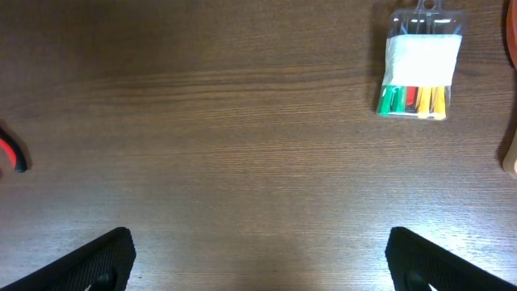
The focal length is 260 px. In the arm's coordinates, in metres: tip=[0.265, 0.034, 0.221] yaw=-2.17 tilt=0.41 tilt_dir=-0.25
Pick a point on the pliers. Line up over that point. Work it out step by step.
Pliers: pixel (18, 165)
Where the gripper would land: (284, 164)
Offset right in the image ≈ -0.384 m
Offset up in the image ≈ -0.009 m
Image right, in the arm's axes = (cos(yaw), sin(yaw)) = (cos(-2.17), sin(-2.17)) = (-0.564, -0.826)
Image up, in the arm's axes = (-sin(yaw), cos(yaw)) = (0.826, -0.564)
Move = offset right * image right + offset up * image up = -0.384 * (-0.564, -0.826) + (-0.009) * (0.826, -0.564) = (0.209, 0.322) m
New position = tip + move = (0.265, 0.034) + (0.209, 0.322) = (0.474, 0.356) m
Distance to move = sqrt(0.209^2 + 0.322^2) = 0.384 m
Lined up already (within 0.02 m)? 0.384 >= 0.02, so no
